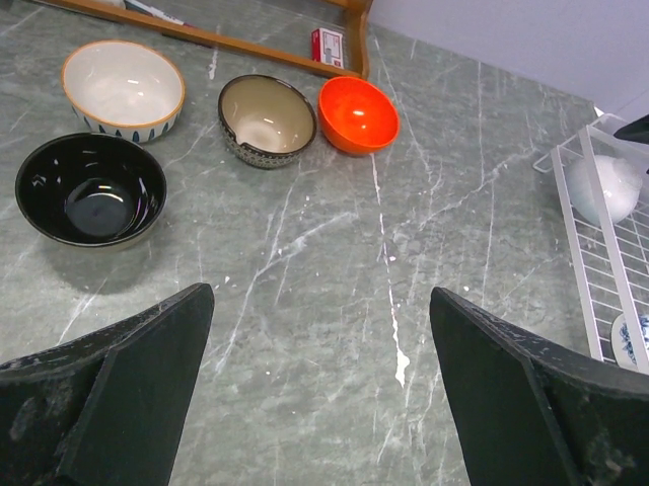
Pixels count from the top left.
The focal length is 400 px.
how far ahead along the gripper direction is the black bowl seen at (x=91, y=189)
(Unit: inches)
7.7

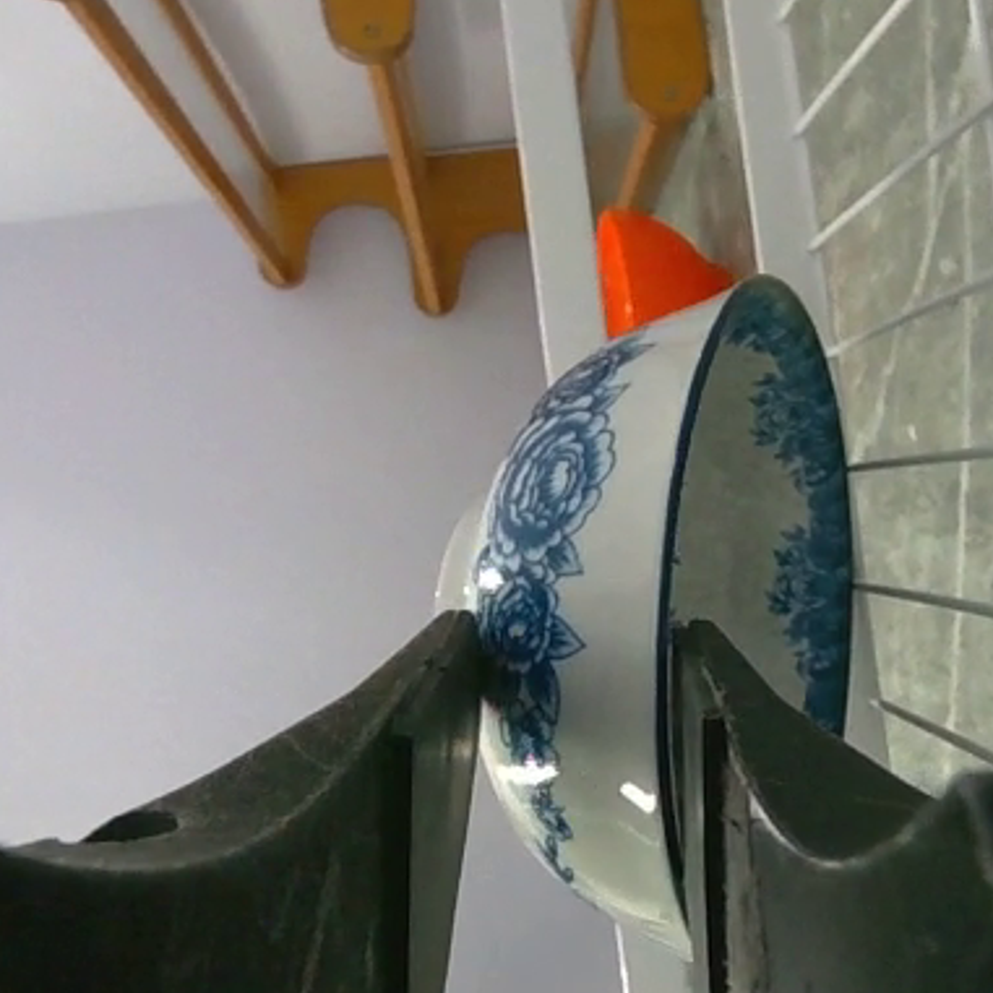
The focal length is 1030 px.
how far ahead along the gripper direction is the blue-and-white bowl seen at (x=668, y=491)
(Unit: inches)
0.4

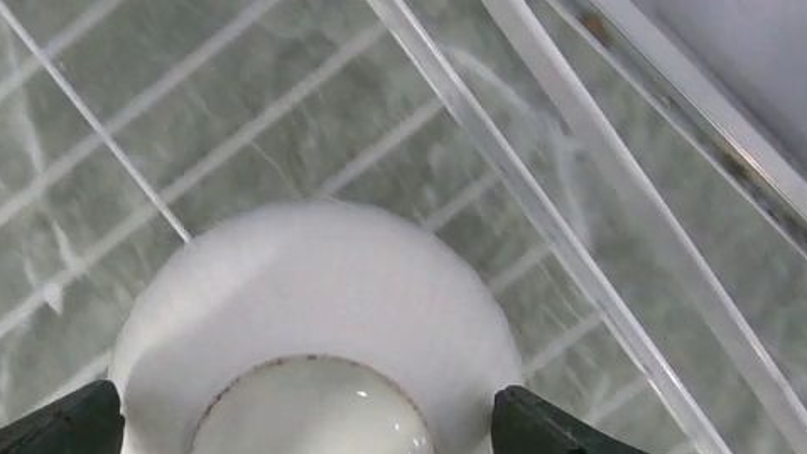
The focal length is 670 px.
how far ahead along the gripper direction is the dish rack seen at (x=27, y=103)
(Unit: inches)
4.9

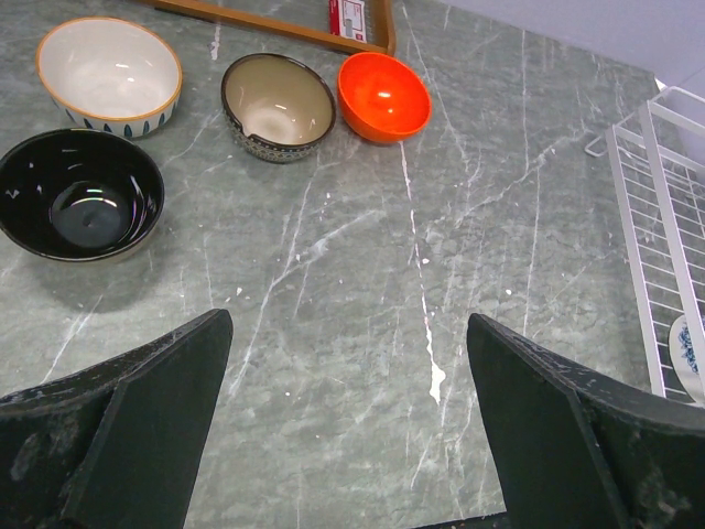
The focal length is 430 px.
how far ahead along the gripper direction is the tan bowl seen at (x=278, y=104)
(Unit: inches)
13.6

